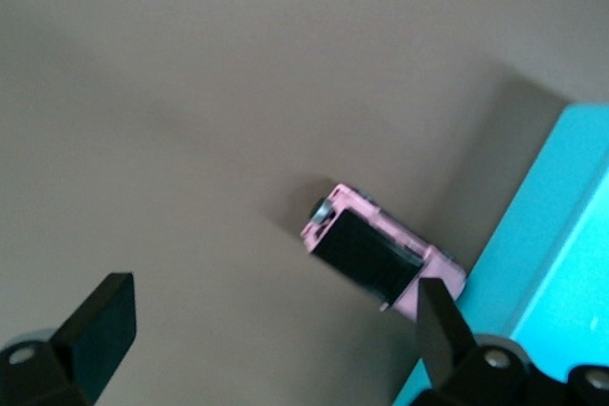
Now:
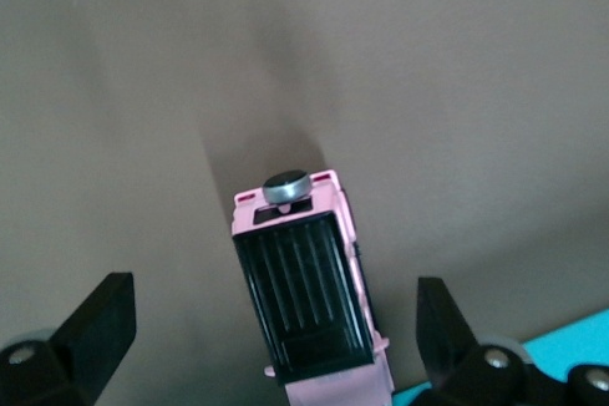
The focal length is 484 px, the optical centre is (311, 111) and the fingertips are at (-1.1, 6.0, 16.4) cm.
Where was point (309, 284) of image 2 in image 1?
[362, 249]
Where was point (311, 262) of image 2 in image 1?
[355, 238]
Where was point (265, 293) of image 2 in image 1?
[346, 269]
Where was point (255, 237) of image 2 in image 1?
[321, 245]
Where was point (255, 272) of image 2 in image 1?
[334, 262]
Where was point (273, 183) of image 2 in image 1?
[313, 213]
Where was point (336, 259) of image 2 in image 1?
[367, 228]
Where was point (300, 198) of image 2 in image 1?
[330, 211]
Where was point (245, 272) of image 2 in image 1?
[329, 264]
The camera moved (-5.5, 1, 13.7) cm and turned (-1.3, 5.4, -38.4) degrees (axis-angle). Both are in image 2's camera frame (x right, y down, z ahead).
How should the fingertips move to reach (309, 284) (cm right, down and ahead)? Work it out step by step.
In image 1: (362, 249)
Lens distortion: small
Corrected for the turn = (362, 249) rotated by (1.3, -5.4, 38.4) degrees = (227, 226)
Parallax in x = 227 - 309 = -82 px
Pixels from centre = 227 - 311 = -84 px
Depth = (focal length × move right - pixels from centre × move ahead) / parallax = (484 × (-5.5) - (-84) × 13.7) / (-82) = (-2662 - (-1150.8)) / (-82) = -1511.2 / (-82) = 18.4 cm
Right of the camera = (x - centre x) × depth / focal length = (309 - 311) × 18.4 / 484 = -0.1 cm
Down from the camera = (y - centre y) × depth / focal length = (284 - 111) × 18.4 / 484 = 6.6 cm
From the fingertips = (right, down, depth) - fingertips = (-0.1, 6.6, 18.4) - (-1.1, 6.0, 16.4) = (1.0, 0.6, 2.0) cm
Is that point where the fingertips would close? no
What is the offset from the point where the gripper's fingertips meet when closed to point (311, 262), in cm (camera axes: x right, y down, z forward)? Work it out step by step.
In image 1: (355, 238)
Lens distortion: small
Corrected for the turn = (355, 238) rotated by (1.3, -5.4, 38.4) degrees = (228, 213)
Parallax in x = 228 - 311 = -83 px
Pixels from centre = 228 - 311 = -83 px
Depth = (focal length × move right - pixels from centre × move ahead) / parallax = (484 × (-5.5) - (-83) × 13.7) / (-83) = (-2662 - (-1137.1)) / (-83) = -1524.9 / (-83) = 18.4 cm
Right of the camera = (x - centre x) × depth / focal length = (311 - 311) × 18.4 / 484 = 0.0 cm
Down from the camera = (y - centre y) × depth / focal length = (262 - 111) × 18.4 / 484 = 5.7 cm
From the fingertips = (right, down, depth) - fingertips = (0.0, 5.7, 18.4) - (-1.1, 6.0, 16.4) = (1.1, -0.3, 2.0) cm
Is that point where the fingertips would close? no
